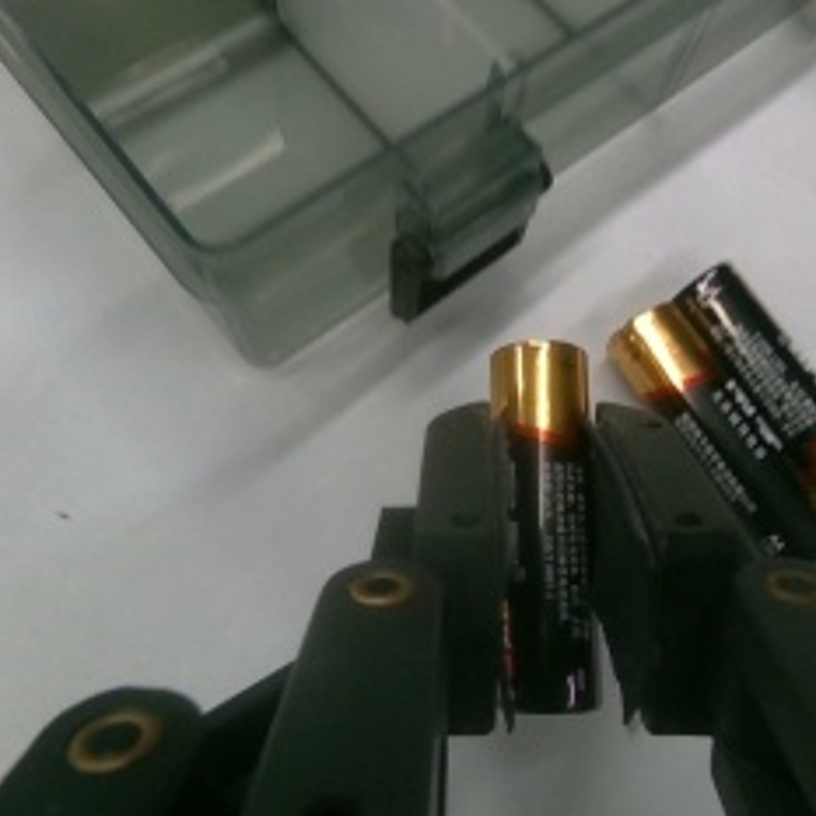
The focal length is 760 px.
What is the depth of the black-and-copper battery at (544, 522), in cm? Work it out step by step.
Real size: about 4.8 cm
Edges: (537, 341), (553, 711)
Size in pixels = sqrt((553 - 537)^2 + (711 - 341)^2) = 370 px
Depth = focal length * real size / size in pixels = 760 * 4.8 / 370 = 9.9 cm
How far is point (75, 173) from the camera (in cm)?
13.7
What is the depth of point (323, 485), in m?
0.126
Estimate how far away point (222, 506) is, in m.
0.123
